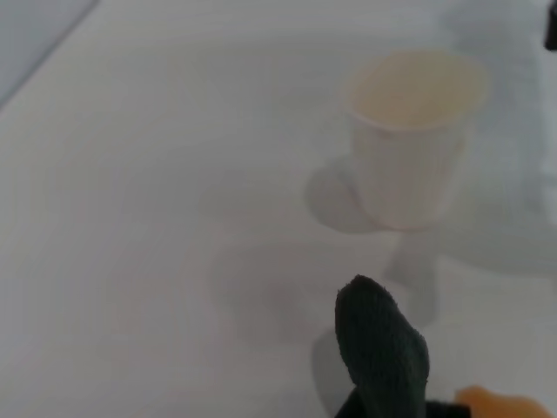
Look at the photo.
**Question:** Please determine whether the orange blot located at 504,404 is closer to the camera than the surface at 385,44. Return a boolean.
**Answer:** True

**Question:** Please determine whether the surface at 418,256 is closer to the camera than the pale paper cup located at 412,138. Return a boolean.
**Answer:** False

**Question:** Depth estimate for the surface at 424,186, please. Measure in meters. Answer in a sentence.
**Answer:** The z-distance from the camera to the surface at 424,186 is 0.274 meters.

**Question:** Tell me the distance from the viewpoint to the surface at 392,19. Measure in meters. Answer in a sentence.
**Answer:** Relative to the camera, the surface at 392,19 sits at a depth of 0.482 meters.

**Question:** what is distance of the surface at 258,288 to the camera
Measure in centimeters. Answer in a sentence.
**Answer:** The z-distance from the camera to the surface at 258,288 is 28.7 centimeters.

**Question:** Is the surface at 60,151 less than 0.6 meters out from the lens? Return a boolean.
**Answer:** True

